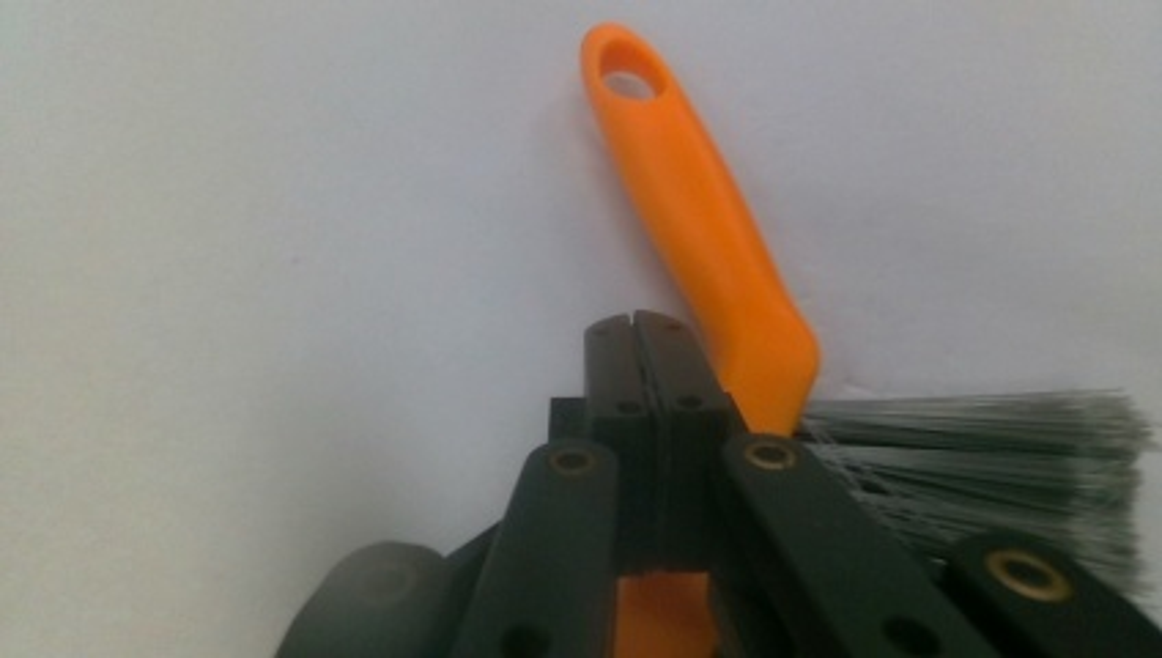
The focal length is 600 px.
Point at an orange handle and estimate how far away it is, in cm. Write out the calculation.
Location: (683, 193)
Edges: (657, 247), (743, 205)
Span in the image = √((743 − 657)² + (247 − 205)²) = 96 px
Real span ≈ 2.1 cm
Depth = focal length × real span / span in the image = 600 × 2.1 / 96 = 13.1 cm
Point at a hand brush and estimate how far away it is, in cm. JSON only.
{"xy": [957, 467], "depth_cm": 9.5}
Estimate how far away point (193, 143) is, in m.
0.17
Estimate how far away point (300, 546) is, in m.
0.11
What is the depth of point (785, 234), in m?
0.15
